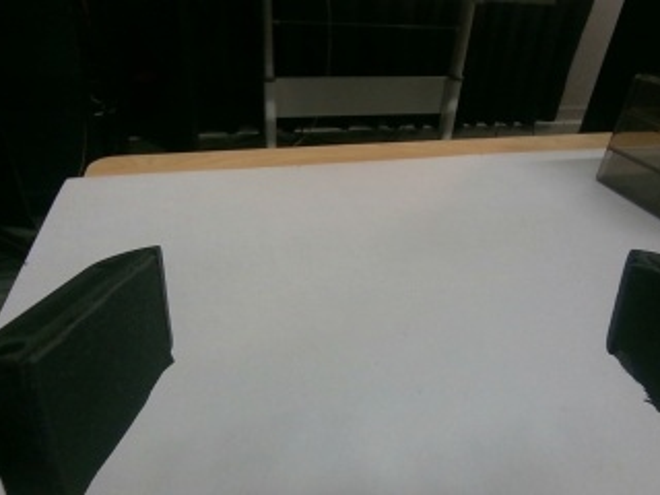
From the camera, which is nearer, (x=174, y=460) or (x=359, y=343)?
(x=174, y=460)

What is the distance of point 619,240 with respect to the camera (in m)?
0.342

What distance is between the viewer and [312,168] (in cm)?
43.2

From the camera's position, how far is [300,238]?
326 millimetres

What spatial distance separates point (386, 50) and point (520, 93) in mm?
951

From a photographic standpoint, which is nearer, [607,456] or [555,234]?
[607,456]

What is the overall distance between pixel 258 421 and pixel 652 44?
1.557 meters

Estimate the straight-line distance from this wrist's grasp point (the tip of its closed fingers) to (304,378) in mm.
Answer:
124

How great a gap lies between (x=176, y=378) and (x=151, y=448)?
36 mm

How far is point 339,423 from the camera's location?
0.199m

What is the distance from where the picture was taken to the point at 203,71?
2.044 metres

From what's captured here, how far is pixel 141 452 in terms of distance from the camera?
185mm

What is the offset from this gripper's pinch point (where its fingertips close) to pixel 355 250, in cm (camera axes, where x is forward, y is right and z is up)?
(20.2, 0.4, 0.5)

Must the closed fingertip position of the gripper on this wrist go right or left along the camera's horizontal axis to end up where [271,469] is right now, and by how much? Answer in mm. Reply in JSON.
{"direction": "left", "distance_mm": 37}

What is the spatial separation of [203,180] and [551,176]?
1.105ft

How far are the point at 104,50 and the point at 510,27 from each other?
1923mm

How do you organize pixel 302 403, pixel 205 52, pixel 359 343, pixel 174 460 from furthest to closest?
pixel 205 52 > pixel 359 343 > pixel 302 403 > pixel 174 460

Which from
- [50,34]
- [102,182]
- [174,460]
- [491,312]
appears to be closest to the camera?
[174,460]

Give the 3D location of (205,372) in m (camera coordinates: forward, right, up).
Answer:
(0.221, -0.061, -0.061)

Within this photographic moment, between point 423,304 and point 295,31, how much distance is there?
190.4cm

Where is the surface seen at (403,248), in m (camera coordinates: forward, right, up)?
(0.319, 0.052, -0.001)

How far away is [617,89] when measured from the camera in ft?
4.527

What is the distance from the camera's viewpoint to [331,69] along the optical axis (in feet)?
6.630

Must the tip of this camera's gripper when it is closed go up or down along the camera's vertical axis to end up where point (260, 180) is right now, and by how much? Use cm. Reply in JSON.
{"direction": "up", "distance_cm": 6.8}

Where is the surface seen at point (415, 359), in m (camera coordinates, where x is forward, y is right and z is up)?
(0.231, 0.045, -0.058)

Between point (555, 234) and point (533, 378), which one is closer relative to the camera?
point (533, 378)

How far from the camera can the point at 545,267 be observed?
307 millimetres
